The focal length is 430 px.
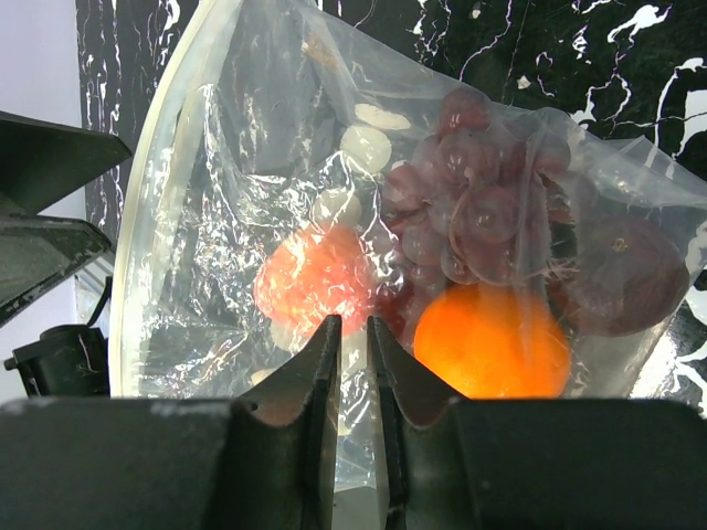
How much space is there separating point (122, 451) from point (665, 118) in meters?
0.24

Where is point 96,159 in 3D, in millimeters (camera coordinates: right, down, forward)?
(-133, -56, 219)

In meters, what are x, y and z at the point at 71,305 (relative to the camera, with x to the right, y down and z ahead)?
(-0.487, 0.060, 0.727)

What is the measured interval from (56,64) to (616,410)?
75.8cm

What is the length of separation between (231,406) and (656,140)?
0.745ft

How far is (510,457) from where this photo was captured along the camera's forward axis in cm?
3.1

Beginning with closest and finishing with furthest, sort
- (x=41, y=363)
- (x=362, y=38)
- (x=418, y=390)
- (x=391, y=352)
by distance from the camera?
(x=418, y=390), (x=391, y=352), (x=362, y=38), (x=41, y=363)

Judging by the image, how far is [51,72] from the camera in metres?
0.58

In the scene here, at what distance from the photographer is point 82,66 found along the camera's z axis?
1.840ft

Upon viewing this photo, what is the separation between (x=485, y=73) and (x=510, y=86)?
17 millimetres

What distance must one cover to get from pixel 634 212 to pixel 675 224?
17mm

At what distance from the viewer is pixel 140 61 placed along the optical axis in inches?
18.37

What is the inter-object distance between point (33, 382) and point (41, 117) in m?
0.39

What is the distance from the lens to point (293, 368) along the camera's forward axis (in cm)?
9.6

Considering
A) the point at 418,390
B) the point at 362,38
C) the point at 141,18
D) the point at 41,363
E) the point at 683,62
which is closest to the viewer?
the point at 418,390

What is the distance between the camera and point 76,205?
661 millimetres

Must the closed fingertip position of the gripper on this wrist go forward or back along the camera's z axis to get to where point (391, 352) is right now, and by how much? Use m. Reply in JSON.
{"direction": "back", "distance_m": 0.044}

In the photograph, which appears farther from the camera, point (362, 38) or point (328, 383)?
point (362, 38)

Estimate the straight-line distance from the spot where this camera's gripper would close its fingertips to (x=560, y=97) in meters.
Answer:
0.16

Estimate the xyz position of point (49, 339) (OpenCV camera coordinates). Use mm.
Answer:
(-304, 69, 420)

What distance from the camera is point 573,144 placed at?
0.21m

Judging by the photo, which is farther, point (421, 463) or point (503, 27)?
point (503, 27)

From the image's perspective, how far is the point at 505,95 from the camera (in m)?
0.23

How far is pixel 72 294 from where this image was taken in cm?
72.4

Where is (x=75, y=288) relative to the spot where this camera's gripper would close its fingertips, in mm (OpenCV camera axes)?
(-474, 13, 573)

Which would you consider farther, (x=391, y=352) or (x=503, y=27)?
(x=503, y=27)

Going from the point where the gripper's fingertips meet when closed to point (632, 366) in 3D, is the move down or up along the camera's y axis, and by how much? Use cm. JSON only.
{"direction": "down", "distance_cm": 2.9}
